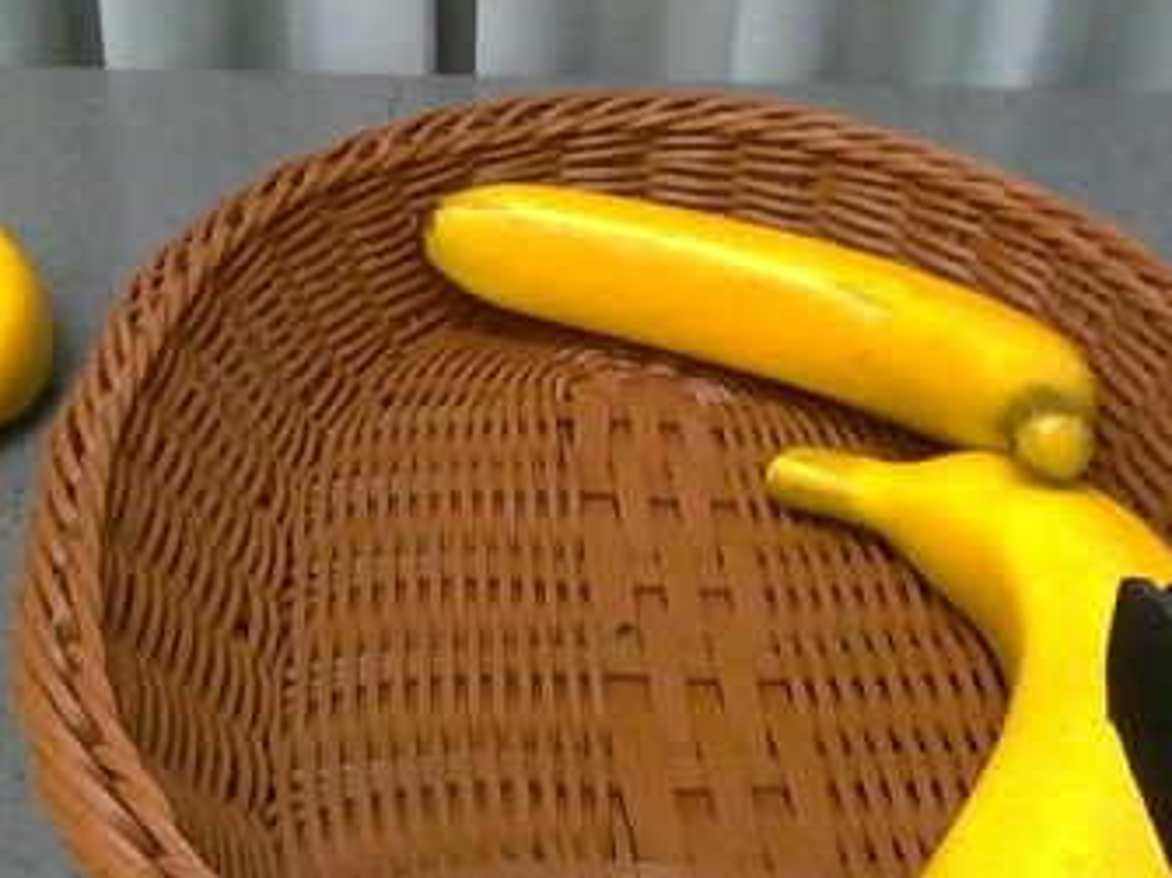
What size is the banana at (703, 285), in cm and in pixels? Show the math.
True size ≈ 17.7 cm
Opposite edges: (440, 204), (1091, 406)
Apparent size = sqrt((1091 - 440)^2 + (406 - 204)^2) = 682 px
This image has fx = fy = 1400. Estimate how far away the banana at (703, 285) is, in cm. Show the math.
Depth = focal length * true size / apparent size = 1400 * 17.7 / 682 = 36.3 cm
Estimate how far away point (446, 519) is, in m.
0.35
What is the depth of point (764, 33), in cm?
64.4
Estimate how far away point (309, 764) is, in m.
0.28
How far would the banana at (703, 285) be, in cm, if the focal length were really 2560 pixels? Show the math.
Depth = focal length * true size / apparent size = 2560 * 17.7 / 682 = 66.4 cm
